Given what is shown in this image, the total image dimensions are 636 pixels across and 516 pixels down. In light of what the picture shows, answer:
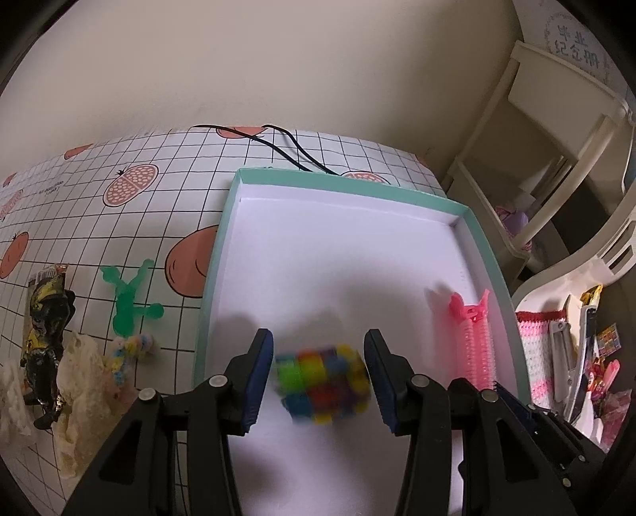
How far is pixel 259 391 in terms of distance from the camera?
8.1 cm

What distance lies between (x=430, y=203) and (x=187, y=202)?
0.755ft

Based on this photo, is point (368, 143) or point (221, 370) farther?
point (368, 143)

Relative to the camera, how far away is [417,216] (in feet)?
0.749

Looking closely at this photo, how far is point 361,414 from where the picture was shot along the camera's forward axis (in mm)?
128

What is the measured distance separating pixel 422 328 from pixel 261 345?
0.124 metres

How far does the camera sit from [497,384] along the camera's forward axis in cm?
12.5

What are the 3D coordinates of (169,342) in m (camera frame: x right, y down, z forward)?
(-0.092, 0.044, 0.130)

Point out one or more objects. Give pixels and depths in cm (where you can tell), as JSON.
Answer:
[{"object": "pink hair-roller clip", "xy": [475, 341], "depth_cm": 14.4}, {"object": "pastel pompom", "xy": [131, 349], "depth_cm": 9.1}, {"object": "multicoloured blocky toy", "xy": [324, 383], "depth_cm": 11.4}, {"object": "black cable", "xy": [302, 149]}, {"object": "black-and-yellow packaged toy", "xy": [48, 334]}]

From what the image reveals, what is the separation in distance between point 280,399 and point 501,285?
0.202 metres

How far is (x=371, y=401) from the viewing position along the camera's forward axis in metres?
0.133

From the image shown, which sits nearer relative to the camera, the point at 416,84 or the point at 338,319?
the point at 338,319

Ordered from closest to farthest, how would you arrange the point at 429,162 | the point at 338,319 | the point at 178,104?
the point at 338,319
the point at 178,104
the point at 429,162

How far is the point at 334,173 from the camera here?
24.7cm

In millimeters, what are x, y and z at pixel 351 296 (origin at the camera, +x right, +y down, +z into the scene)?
(24, 16, 169)

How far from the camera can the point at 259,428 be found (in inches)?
4.48

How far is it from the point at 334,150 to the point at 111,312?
0.291 metres

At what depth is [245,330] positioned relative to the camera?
14.3 centimetres
